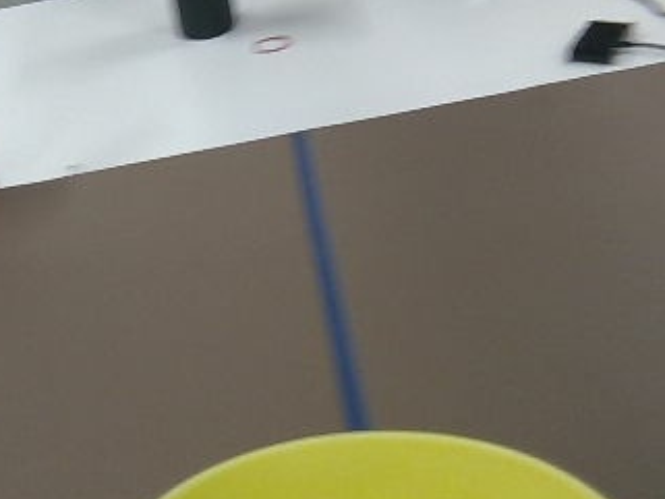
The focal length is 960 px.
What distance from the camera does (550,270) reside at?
0.49 meters

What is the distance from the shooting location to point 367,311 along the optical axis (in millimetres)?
486

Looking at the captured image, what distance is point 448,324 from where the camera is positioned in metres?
0.47

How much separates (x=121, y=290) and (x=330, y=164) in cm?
15.5

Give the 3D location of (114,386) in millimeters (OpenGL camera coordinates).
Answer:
(-108, -67, -477)

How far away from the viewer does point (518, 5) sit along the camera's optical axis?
90.7 centimetres

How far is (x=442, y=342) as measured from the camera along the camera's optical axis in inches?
18.08

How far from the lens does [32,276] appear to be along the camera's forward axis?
56.6cm

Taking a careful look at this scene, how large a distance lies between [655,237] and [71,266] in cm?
32.7

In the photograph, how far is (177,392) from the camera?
0.47 metres

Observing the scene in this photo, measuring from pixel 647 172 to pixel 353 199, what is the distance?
166 millimetres

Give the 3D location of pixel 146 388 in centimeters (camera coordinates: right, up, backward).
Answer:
(-9.1, -6.8, -47.1)

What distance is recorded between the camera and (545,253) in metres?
0.50

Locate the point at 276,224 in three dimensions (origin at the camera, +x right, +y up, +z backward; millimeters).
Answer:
(-33, 15, -564)

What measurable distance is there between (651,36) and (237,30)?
0.40 m

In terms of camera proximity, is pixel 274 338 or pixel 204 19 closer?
pixel 274 338

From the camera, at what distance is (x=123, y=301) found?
0.53 metres

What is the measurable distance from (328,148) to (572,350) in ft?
0.79

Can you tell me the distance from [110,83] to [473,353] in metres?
0.59
